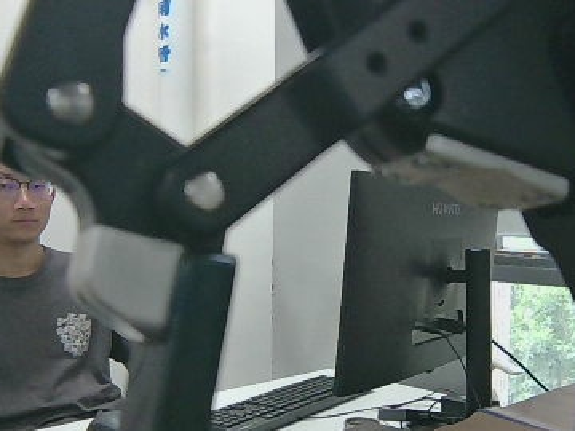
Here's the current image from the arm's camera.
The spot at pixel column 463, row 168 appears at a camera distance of 12.1 centimetres.
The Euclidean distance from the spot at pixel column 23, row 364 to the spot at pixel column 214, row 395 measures 164.4 centimetres.
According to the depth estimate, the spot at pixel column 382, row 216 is 104.8 centimetres from the camera.
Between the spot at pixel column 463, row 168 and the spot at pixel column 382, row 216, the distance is 93.4 centimetres.
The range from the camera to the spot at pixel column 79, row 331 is 171.1 centimetres.
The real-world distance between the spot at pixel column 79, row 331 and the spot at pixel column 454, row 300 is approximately 89.4 centimetres.
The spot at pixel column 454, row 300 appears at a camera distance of 125.9 centimetres.
